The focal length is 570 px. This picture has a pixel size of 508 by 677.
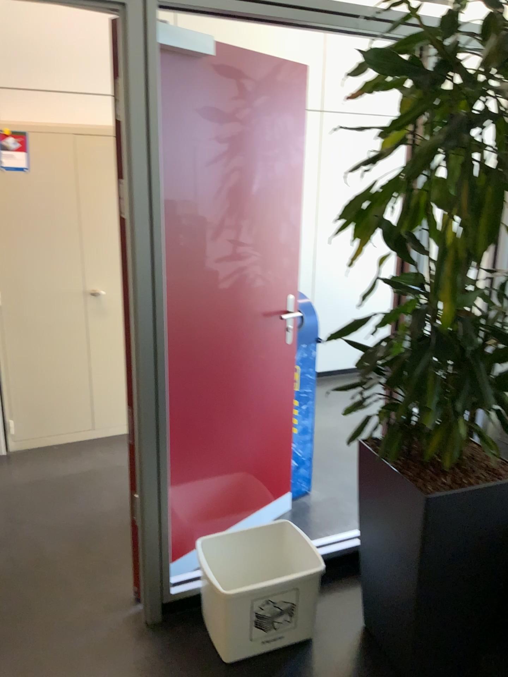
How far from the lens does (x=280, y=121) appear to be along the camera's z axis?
233 cm

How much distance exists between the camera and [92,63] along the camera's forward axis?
3.57 meters

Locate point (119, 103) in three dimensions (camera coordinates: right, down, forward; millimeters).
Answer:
(-419, -713, 1767)

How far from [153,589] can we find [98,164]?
2321 mm

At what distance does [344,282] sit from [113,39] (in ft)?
10.4

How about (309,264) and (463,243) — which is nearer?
(463,243)

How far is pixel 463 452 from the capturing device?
1.66 m

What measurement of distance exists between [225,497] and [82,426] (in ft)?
4.88

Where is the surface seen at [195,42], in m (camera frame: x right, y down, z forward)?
(-0.19, -0.96, 1.89)

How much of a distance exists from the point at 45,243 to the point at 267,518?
196cm

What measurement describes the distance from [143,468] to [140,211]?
92 centimetres

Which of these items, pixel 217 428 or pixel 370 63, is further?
pixel 217 428

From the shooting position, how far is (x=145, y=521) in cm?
208

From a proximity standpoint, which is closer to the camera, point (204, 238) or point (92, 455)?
point (204, 238)

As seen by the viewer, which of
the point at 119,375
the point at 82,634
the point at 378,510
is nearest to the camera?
the point at 378,510

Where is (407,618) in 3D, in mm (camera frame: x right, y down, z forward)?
(500, 931, 1828)

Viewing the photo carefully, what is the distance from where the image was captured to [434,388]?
1.63 meters

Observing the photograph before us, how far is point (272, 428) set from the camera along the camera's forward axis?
2670mm

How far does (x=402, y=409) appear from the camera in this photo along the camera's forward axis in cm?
167

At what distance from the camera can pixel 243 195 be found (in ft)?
7.35

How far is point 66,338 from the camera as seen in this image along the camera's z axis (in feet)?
11.3

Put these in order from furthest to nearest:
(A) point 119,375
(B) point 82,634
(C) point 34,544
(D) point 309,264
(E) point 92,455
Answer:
(D) point 309,264 > (A) point 119,375 > (E) point 92,455 > (C) point 34,544 > (B) point 82,634

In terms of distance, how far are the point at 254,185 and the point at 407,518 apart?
4.48 ft
